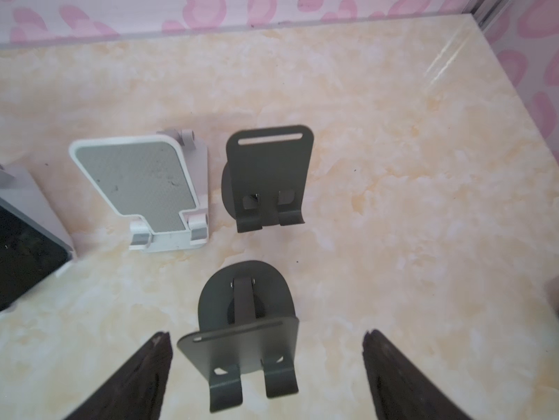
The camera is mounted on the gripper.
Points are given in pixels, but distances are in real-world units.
distance from the spot at pixel (442,262) to the spot at pixel (50,272) is roughly 346 mm
Checking the spot at pixel (20,83) against the spot at pixel (50,272), the one with less depth is the spot at pixel (50,272).
The distance between the lens and the spot at pixel (339,125) is 276 mm.
The depth of the spot at pixel (60,371) is 176 mm.
In the comparison between the spot at pixel (349,111) and the spot at pixel (442,262), the closer to the camera is the spot at pixel (442,262).
The spot at pixel (42,15) lies at roughly 277 mm from the camera.
